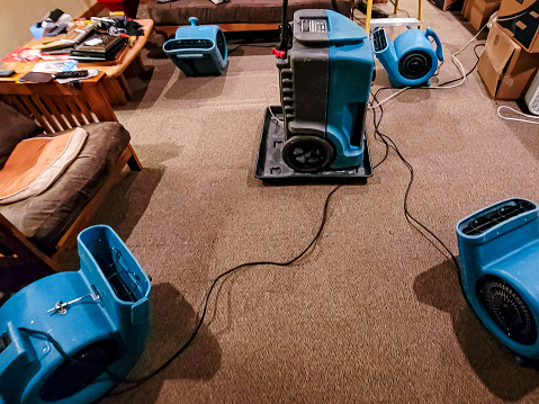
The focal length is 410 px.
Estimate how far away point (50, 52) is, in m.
2.484
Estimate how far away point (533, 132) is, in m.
2.370
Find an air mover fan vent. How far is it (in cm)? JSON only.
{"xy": [497, 216], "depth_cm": 145.8}
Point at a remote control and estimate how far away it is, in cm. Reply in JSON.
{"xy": [71, 74], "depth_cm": 204.2}
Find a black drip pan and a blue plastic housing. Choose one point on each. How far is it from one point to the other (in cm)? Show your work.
Black drip pan: at (287, 173), depth ≈ 215.1 cm
Blue plastic housing: at (348, 88), depth ≈ 178.2 cm
Gap across the image ≈ 42.8 cm
Depth gap = 215.1 - 178.2 = 36.9 cm
Total distance = √(gap across the image² + depth gap²) = √(42.8² + 36.9²) = 56.5 cm
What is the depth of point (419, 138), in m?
2.402
